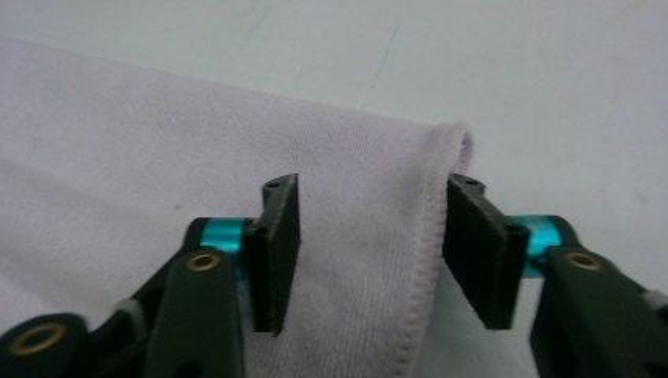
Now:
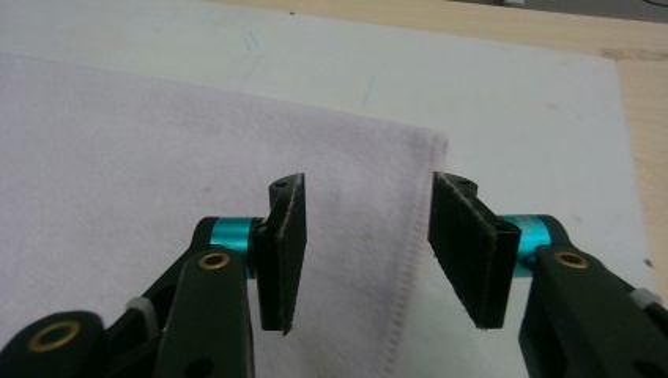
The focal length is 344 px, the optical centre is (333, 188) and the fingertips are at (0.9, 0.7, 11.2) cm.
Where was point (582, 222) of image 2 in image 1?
[647, 202]
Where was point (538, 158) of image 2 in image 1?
[592, 126]
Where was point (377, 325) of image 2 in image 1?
[386, 325]
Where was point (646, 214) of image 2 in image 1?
out of view
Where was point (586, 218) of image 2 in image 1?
[652, 197]
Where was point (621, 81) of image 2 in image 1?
out of view
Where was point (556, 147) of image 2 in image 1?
[618, 111]
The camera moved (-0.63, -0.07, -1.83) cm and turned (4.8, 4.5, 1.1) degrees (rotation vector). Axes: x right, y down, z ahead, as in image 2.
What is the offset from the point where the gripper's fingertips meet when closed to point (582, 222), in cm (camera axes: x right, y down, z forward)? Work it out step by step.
In image 1: (647, 202)
Lens distortion: small
Corrected for the turn = (647, 202) rotated by (-4.8, -4.5, -1.1) degrees = (603, 224)
Disparity in x = 603 - 582 = 21 px
Pixels from centre = 603 - 333 = 270 px
Depth = (focal length · move right - pixels from centre · move ahead) / disparity = (344 · (-0.63) - 270 · (-1.83)) / 21 = (-216.72 - (-494.1)) / 21 = 277.38 / 21 = 13.2 cm
Right of the camera = (x - centre x) · depth / focal length = (582 - 333) · 13.2 / 344 = 9.6 cm
Down from the camera = (y - centre y) · depth / focal length = (222 - 188) · 13.2 / 344 = 1.3 cm
Offset = (right, down, depth) - fingertips = (9.6, 1.3, 13.2) - (0.9, 0.7, 11.2) = (8.7, 0.6, 2.0) cm
Between the fingers? no
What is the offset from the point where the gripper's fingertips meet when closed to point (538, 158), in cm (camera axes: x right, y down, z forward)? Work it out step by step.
In image 1: (592, 126)
Lens distortion: small, but the point shifts too little to triangulate reliably
Estimated depth ≈ 15.5 cm
Right of the camera = (x - centre x) · depth / focal length = (538 - 333) · 15.5 / 344 = 9.2 cm
Down from the camera = (y - centre y) · depth / focal length = (158 - 188) · 15.5 / 344 = -1.4 cm
Offset = (right, down, depth) - fingertips = (9.2, -1.4, 15.5) - (0.9, 0.7, 11.2) = (8.3, -2.1, 4.3) cm
Between the fingers? no
